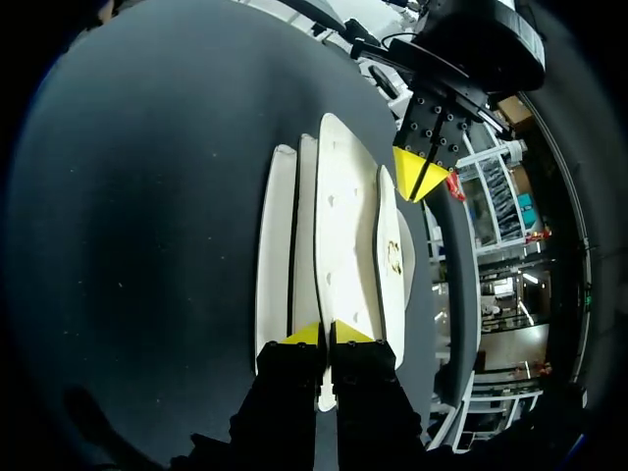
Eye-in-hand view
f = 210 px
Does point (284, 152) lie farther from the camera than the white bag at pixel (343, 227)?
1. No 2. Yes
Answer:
2.
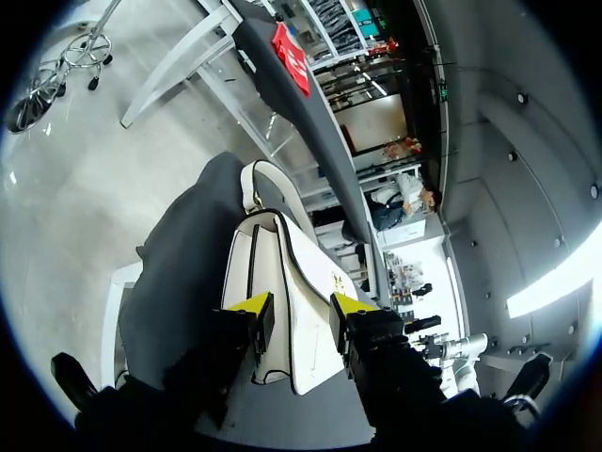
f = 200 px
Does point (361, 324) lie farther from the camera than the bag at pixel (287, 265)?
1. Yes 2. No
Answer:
2.
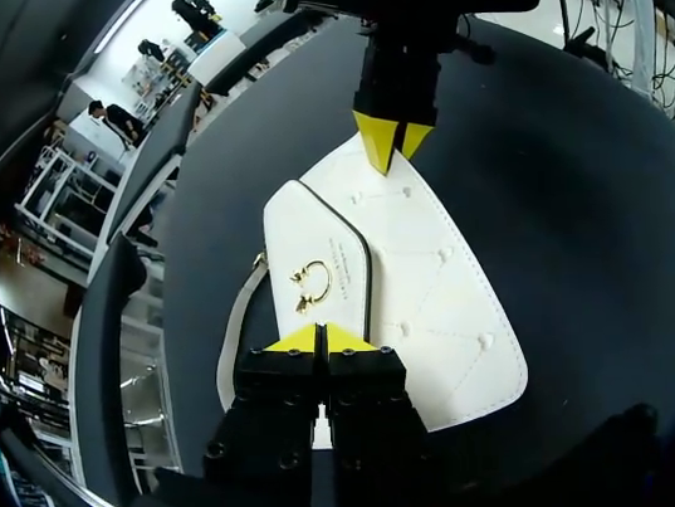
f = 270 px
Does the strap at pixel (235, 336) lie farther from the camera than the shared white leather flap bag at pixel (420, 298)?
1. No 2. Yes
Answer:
2.
